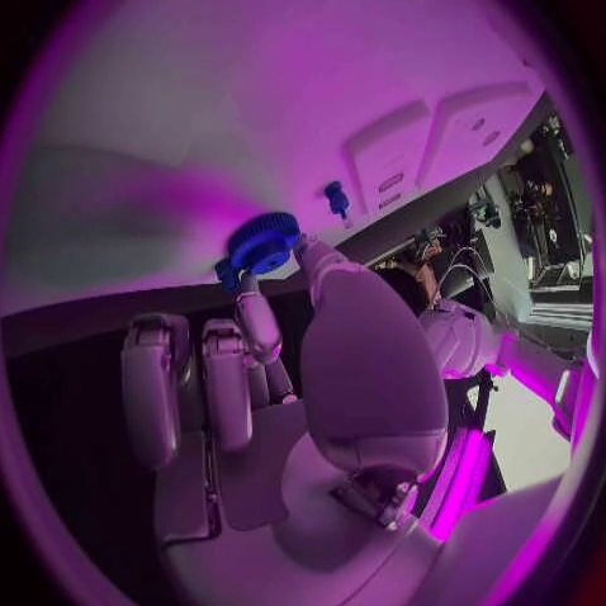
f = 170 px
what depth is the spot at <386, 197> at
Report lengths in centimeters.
14.2 cm or so.
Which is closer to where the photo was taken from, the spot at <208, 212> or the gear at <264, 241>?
The spot at <208, 212> is closer to the camera.
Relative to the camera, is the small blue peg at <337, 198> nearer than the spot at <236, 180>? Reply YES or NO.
NO
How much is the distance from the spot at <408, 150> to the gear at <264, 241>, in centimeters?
Approximately 11.4 cm.
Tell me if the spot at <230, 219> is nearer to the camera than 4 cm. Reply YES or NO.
NO
